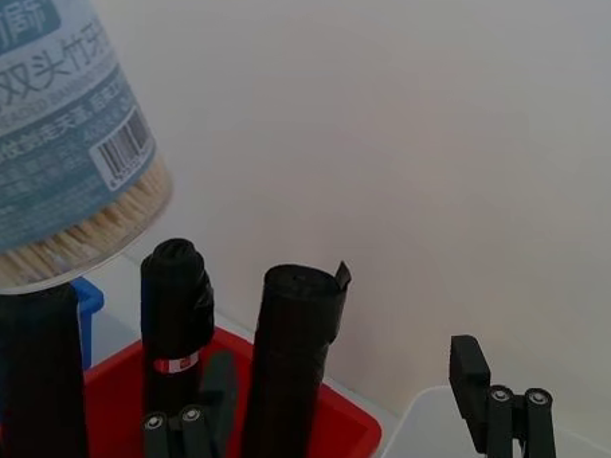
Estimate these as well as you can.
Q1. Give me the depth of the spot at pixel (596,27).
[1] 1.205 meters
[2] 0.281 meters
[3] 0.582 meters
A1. 2

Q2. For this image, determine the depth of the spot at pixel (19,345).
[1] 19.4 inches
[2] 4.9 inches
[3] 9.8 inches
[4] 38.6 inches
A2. 3

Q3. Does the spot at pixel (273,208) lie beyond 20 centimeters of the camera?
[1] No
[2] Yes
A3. 2

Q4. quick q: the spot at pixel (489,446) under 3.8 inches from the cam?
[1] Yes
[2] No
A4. 2

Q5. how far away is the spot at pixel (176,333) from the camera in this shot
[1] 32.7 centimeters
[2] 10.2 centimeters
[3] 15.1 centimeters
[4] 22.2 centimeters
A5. 1

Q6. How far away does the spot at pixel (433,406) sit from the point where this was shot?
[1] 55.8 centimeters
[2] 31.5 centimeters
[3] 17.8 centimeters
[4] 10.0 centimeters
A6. 2

